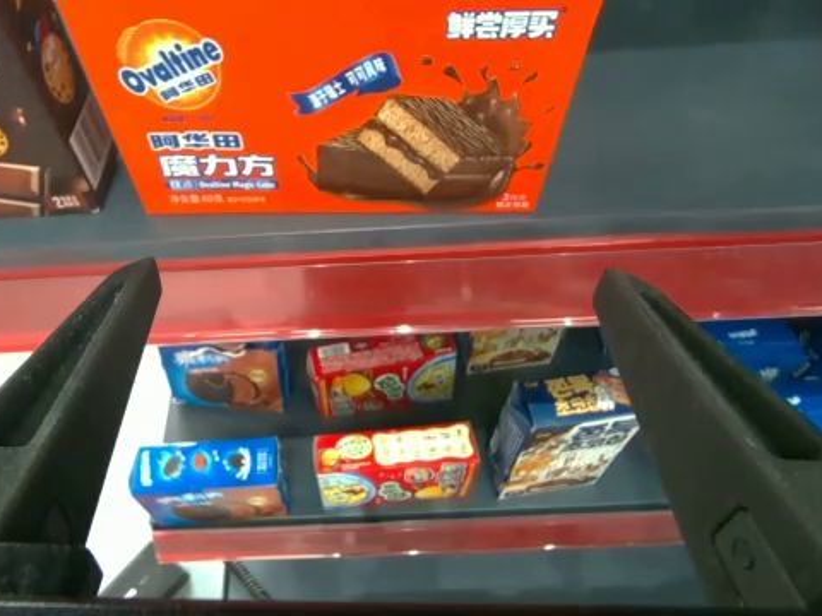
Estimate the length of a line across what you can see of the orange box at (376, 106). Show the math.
Real span ≈ 16.2 cm
Opposite edges: (103, 106), (565, 106)
Span in the image = 565 - 103 = 462 px
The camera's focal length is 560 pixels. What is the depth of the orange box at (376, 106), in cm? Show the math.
Distance from the camera = focal length · real span / span in the image = 560 · 16.2 / 462 = 19.6 cm
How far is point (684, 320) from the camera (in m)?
0.102
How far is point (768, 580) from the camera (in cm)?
7.4
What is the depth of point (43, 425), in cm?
8.2
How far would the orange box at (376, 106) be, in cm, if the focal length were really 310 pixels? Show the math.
Distance from the camera = focal length · real span / span in the image = 310 · 16.2 / 462 = 10.9 cm
